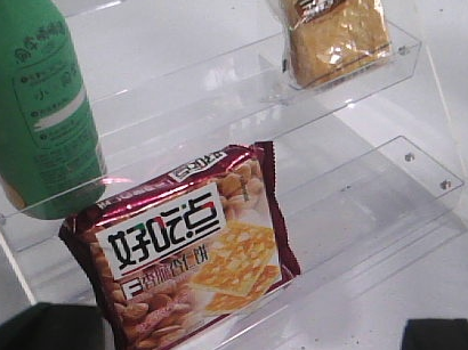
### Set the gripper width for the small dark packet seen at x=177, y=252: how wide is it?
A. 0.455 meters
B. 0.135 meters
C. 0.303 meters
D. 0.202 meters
B

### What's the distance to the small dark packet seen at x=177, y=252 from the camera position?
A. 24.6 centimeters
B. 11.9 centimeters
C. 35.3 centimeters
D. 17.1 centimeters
C

